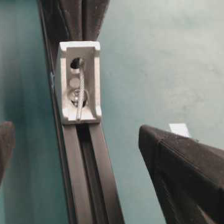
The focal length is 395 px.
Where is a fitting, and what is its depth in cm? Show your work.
Pixel: (90, 81)
Endpoints: (77, 41), (79, 123)
Size in the image = √((79 - 77)² + (123 - 41)²) = 82 px
Physical size ≈ 3.8 cm
Distance = focal length · physical size / size in the image = 395 · 3.8 / 82 = 18.3 cm
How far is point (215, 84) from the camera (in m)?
0.27
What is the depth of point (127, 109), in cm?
24.5
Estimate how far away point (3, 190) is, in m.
0.20
